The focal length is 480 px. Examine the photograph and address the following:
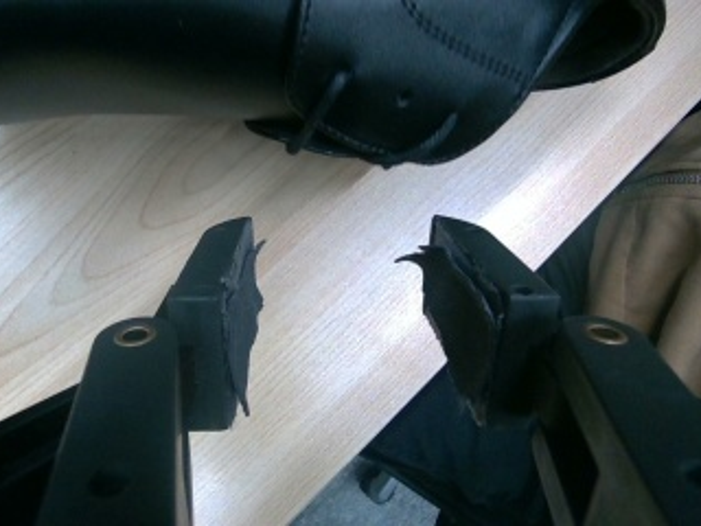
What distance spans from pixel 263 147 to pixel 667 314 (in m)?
0.23

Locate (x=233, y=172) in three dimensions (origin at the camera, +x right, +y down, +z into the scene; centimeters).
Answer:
(-4.9, -3.8, 19.3)

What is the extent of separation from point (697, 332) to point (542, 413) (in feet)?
0.71

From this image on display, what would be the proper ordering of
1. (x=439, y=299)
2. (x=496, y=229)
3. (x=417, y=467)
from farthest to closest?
(x=417, y=467)
(x=496, y=229)
(x=439, y=299)

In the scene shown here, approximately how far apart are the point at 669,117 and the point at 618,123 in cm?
3.0

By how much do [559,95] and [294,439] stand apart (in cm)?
20.0

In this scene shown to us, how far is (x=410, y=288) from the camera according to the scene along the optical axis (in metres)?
0.21

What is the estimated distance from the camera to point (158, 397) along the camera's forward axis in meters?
0.06

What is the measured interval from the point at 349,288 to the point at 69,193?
4.68 inches

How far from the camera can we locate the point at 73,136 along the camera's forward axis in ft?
0.58

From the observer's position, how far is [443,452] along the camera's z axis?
36.5 centimetres

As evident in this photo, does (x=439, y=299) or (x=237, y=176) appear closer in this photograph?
(x=439, y=299)

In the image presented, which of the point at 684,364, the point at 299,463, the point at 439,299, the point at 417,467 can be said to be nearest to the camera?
the point at 439,299

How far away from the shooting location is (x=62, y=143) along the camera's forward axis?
17.5cm

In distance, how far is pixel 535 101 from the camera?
0.23m

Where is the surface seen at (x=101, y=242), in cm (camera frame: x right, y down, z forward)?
(-9.8, -0.8, 17.8)

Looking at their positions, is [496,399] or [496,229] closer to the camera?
[496,399]

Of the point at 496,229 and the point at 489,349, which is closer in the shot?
the point at 489,349

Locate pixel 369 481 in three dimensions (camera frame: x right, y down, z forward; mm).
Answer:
(26, 314, 688)

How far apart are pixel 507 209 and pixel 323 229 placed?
8.7cm

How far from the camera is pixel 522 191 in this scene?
0.748ft

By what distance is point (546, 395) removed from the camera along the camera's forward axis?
0.08 metres

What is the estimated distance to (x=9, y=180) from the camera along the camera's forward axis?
17.0cm
